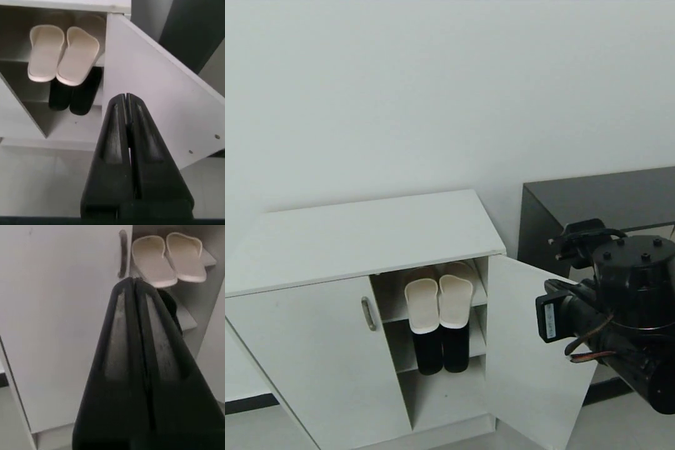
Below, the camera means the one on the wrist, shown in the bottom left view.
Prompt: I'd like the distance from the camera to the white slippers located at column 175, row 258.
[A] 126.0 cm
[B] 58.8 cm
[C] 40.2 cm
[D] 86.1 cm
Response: [B]

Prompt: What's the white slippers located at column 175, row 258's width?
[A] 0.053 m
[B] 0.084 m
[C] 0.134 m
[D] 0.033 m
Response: [C]

